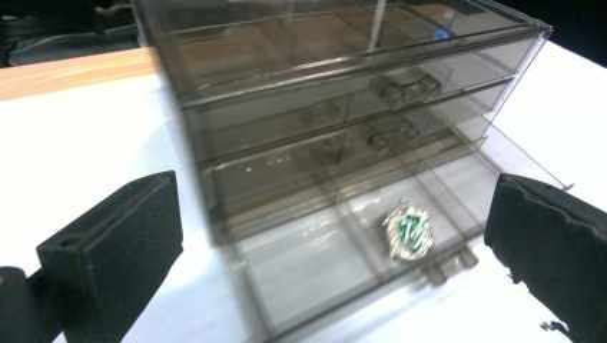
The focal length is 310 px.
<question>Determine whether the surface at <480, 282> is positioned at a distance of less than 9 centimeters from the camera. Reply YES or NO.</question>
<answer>NO.</answer>
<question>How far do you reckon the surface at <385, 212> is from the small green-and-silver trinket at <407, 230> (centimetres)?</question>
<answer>2.0 centimeters.</answer>
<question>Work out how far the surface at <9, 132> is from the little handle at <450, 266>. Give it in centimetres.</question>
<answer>32.6 centimeters.</answer>
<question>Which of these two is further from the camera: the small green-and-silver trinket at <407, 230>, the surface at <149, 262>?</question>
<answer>The small green-and-silver trinket at <407, 230>.</answer>
